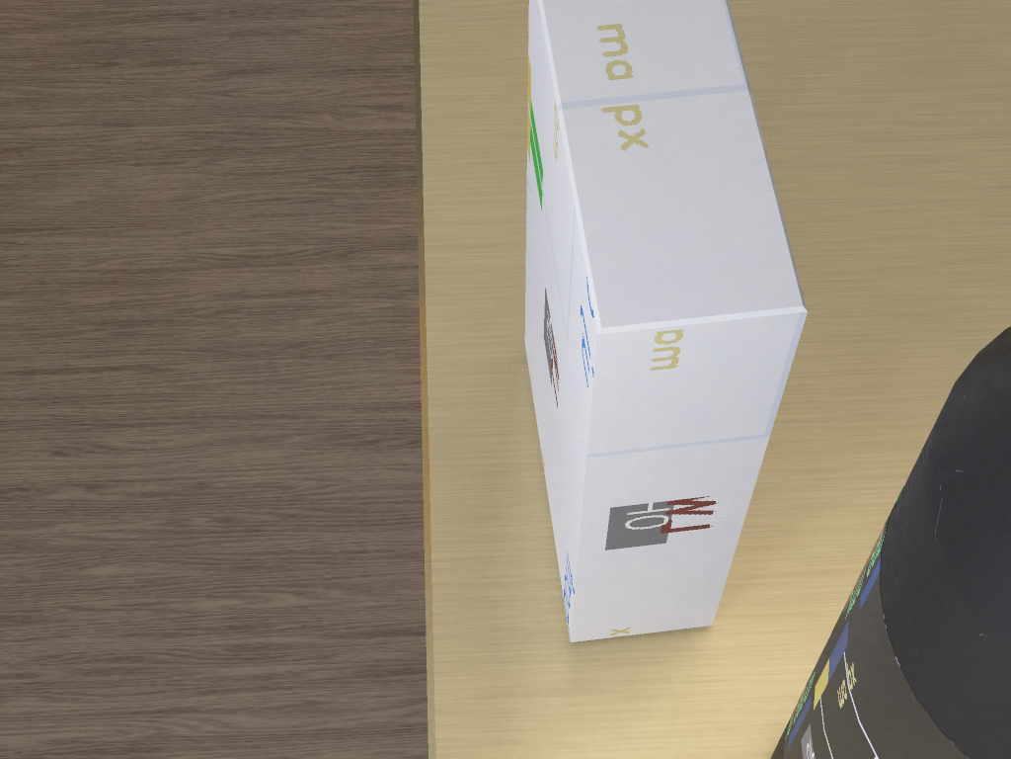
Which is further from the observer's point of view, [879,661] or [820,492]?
[820,492]

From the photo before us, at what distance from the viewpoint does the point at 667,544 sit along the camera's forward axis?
1.212 feet

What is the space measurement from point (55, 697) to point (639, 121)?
1089 millimetres

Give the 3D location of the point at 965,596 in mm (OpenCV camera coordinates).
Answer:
(65, 31, 227)

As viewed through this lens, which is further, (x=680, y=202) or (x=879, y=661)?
(x=680, y=202)

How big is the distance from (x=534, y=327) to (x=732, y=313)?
0.142 m

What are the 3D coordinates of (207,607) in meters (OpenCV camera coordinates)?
(-0.244, 0.187, 1.315)

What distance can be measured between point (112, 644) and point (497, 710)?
3.123 feet

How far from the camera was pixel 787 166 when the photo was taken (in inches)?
19.50

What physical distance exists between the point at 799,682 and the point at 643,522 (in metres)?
0.087

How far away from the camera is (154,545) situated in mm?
1342

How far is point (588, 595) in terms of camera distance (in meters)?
0.391

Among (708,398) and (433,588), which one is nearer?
(708,398)

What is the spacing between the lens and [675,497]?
348 mm

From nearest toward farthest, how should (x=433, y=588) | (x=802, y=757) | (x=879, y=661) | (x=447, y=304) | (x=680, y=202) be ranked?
(x=879, y=661) → (x=680, y=202) → (x=802, y=757) → (x=433, y=588) → (x=447, y=304)

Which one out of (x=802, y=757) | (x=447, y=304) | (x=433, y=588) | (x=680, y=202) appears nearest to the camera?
(x=680, y=202)

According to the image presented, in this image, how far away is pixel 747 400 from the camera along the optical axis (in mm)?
312

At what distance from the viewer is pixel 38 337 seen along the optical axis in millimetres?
1442

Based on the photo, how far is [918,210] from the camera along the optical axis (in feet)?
1.597

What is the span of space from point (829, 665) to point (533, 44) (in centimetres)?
14.2

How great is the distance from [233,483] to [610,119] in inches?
43.41

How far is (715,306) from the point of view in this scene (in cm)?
28.5

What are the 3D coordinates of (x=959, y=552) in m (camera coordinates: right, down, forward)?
(0.064, 0.025, 0.228)
